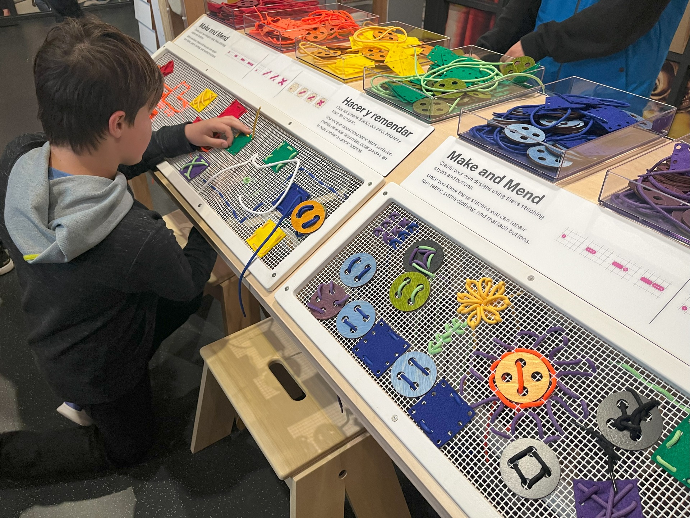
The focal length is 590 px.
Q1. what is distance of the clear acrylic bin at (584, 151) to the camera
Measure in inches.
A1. 35.2 in

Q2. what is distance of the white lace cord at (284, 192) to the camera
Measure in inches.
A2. 41.6 in

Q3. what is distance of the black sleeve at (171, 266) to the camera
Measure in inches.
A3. 38.7 in

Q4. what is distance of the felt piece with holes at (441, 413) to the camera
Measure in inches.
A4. 29.4 in

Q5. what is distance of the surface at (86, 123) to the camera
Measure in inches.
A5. 35.8 in

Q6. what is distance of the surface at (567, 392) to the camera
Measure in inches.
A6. 28.0 in

